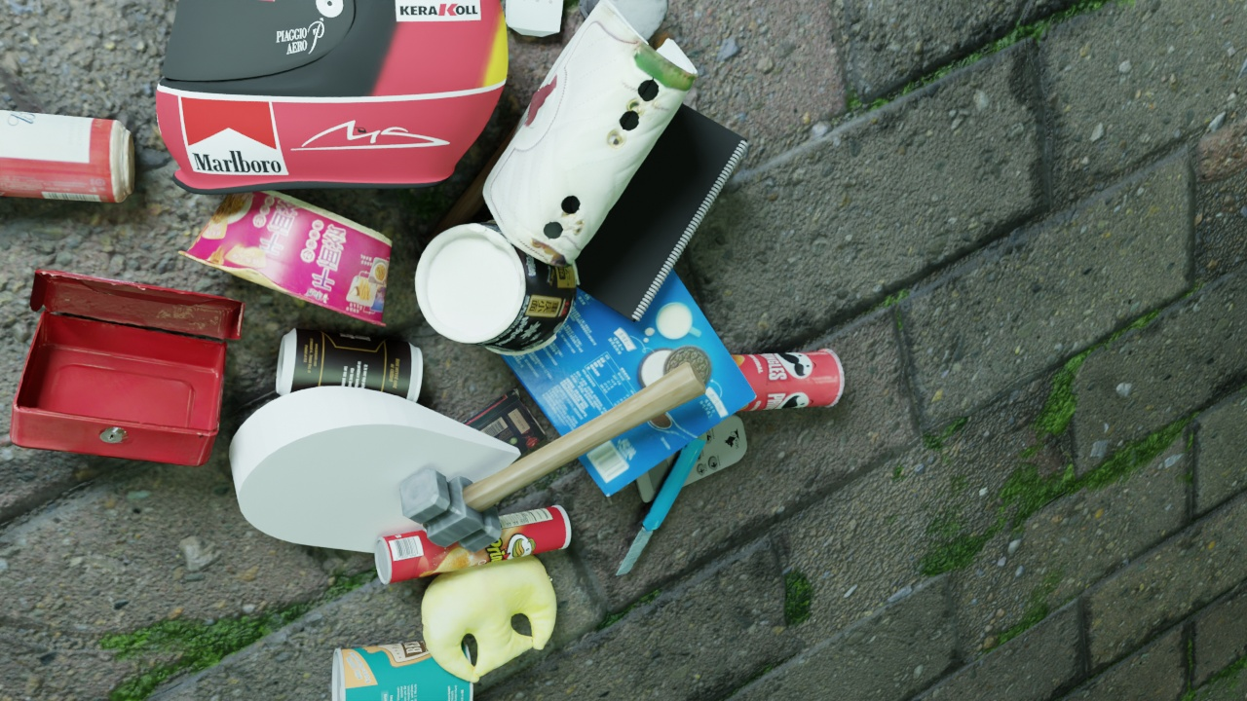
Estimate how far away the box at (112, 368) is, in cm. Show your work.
Endpoints: (25, 361), (222, 392)
Physical size ≈ 17.3 cm
Size in the image = √((222 − 25)² + (392 − 361)²) = 199 px
Focal length ≈ 890 px
Depth = focal length × physical size / size in the image = 890 × 17.3 / 199 = 77.4 cm
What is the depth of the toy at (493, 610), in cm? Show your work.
Endpoints: (421, 619), (556, 619)
Physical size ≈ 15.7 cm
Size in the image = 556 − 421 = 135 px
Depth = focal length × physical size / size in the image = 890 × 15.7 / 135 = 103.5 cm
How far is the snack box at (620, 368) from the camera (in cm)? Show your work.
Endpoints: (550, 422), (707, 317)
Physical size ≈ 19.9 cm
Size in the image = √((707 − 550)² + (422 − 317)²) = 189 px
Depth = focal length × physical size / size in the image = 890 × 19.9 / 189 = 93.7 cm
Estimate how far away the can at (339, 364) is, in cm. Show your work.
Endpoints: (278, 361), (422, 368)
Physical size ≈ 14.2 cm
Size in the image = √((422 − 278)² + (368 − 361)²) = 144 px
Depth = focal length × physical size / size in the image = 890 × 14.2 / 144 = 87.8 cm
